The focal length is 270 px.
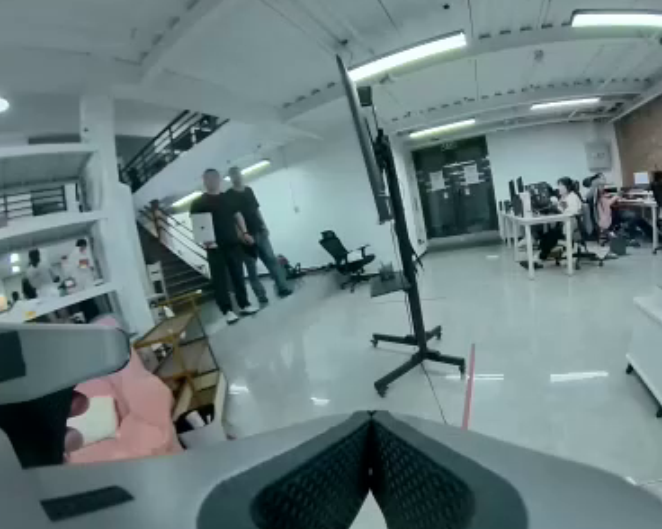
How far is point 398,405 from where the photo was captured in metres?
1.389

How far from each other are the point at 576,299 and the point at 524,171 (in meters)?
3.944

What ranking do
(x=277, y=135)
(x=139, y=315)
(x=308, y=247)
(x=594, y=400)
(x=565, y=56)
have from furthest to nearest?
(x=308, y=247)
(x=277, y=135)
(x=565, y=56)
(x=139, y=315)
(x=594, y=400)

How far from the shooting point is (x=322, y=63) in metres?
2.707

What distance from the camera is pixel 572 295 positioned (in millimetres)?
2038

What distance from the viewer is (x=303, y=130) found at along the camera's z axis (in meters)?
4.201

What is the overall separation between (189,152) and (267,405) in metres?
4.734

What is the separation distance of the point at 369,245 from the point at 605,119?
5.778 metres

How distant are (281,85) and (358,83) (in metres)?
0.939

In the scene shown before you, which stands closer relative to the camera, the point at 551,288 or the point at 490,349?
the point at 490,349

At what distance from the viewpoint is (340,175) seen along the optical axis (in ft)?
15.759

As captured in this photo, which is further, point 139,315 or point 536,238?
point 536,238

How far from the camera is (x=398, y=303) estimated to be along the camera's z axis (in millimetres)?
3209

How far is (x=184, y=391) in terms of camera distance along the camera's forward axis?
73.05 inches

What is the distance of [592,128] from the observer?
377.0 centimetres

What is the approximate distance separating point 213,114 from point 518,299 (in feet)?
12.775

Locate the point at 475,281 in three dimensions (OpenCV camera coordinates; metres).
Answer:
(1.931, 0.221, 3.307)

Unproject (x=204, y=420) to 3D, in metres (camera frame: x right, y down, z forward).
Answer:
(-0.727, 0.843, 1.343)

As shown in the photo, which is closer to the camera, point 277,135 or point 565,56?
point 565,56

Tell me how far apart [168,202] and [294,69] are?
14.869 ft

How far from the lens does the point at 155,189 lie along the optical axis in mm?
5771

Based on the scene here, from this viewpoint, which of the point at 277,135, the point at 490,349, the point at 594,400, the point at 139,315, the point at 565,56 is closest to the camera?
the point at 594,400

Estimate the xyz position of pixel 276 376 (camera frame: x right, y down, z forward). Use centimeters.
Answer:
(-45.6, 89.2, 209.1)
